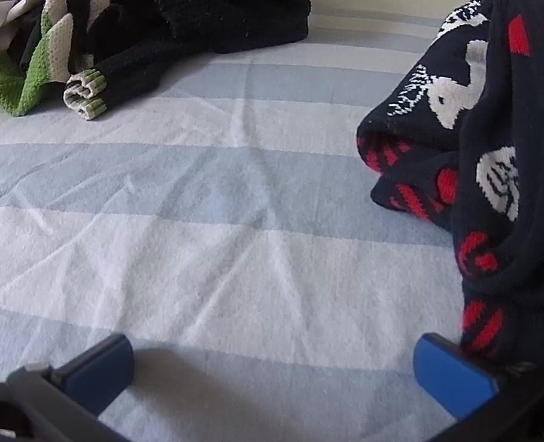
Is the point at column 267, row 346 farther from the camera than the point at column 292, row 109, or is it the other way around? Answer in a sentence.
Ranking the point at column 267, row 346 and the point at column 292, row 109 by depth, the farther comes out as the point at column 292, row 109.
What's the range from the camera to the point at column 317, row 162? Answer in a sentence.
The camera sees the point at column 317, row 162 at a depth of 21.5 centimetres.
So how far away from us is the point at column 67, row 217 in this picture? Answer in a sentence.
The distance between the lens and the point at column 67, row 217 is 18.9 centimetres.
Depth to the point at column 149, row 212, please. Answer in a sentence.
The distance between the lens and the point at column 149, row 212 is 19.0 centimetres.
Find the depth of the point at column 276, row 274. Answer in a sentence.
From where the picture was taken, the point at column 276, row 274 is about 16.3 centimetres away.
